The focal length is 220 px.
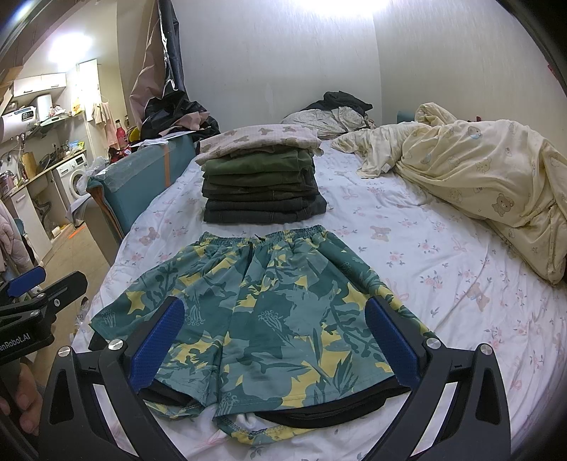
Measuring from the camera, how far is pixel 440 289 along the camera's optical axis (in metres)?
0.296

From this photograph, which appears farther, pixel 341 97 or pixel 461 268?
pixel 341 97

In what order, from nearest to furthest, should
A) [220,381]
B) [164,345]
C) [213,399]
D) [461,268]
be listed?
[164,345], [213,399], [220,381], [461,268]

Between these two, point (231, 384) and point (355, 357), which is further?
point (355, 357)

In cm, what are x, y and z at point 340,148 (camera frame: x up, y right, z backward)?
(49.6, 36.8, -113.6)

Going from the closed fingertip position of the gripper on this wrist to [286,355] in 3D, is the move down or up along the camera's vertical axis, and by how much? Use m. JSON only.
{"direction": "down", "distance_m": 0.117}

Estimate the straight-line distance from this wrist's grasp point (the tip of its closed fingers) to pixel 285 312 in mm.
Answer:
208

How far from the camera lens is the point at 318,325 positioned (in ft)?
1.005

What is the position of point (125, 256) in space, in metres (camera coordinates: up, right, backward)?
(-0.055, -0.396, -0.481)

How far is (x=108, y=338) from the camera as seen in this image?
260 mm

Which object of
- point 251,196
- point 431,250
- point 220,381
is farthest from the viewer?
point 251,196

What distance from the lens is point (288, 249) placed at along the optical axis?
44.0cm

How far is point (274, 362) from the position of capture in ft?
0.785

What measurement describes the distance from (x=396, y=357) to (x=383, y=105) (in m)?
1.900

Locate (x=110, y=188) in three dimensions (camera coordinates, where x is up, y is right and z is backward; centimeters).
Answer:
(12.9, -45.2, -46.6)

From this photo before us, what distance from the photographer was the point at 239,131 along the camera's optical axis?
56.1 cm

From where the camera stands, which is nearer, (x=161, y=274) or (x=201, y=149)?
(x=161, y=274)

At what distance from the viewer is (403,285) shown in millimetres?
326

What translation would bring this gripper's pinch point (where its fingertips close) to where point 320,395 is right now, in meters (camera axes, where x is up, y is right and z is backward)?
(-0.155, 0.053, -0.078)

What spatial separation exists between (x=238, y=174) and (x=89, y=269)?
1516 millimetres

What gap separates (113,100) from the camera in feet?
6.708

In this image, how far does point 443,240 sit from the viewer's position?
402 mm

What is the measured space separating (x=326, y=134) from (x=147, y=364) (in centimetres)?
150.6

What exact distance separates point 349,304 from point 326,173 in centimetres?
58.9

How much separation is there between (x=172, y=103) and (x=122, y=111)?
2.550 metres

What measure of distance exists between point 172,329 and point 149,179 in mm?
764

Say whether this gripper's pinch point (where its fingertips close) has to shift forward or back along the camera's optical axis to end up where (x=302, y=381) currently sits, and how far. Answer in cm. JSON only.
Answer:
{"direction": "forward", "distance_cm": 9.5}
